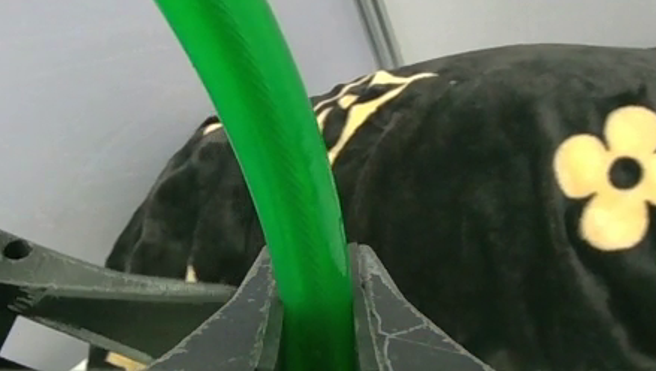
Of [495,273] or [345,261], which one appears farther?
[495,273]

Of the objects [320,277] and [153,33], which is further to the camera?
[153,33]

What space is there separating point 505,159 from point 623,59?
14.6 cm

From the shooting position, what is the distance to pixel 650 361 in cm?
42.6

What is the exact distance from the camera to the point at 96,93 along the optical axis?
2.436 ft

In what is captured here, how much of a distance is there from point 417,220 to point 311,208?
0.39 meters

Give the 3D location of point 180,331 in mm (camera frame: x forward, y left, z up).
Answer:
(188, 43, -42)

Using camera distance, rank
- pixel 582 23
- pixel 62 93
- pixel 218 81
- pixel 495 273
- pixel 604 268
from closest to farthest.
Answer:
pixel 218 81 < pixel 604 268 < pixel 495 273 < pixel 582 23 < pixel 62 93

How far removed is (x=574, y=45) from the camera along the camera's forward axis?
0.55 m

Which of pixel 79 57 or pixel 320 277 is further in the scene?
pixel 79 57

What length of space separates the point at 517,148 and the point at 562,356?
15.0 centimetres

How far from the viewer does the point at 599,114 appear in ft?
1.51

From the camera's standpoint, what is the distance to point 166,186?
1.969 feet

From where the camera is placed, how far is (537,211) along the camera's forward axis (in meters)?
0.44

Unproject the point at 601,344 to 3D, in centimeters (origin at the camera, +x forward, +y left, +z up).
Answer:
(43.2, -18.4, -10.7)

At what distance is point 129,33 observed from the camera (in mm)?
745

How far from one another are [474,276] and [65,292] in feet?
1.06

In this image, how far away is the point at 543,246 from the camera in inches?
17.05

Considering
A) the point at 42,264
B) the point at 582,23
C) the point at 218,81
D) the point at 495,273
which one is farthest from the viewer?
the point at 582,23

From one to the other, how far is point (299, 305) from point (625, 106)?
429mm

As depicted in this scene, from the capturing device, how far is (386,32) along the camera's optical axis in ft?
3.06

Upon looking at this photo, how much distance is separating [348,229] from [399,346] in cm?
40.7

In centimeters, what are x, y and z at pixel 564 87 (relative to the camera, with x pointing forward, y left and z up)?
(48.5, -17.8, 7.4)
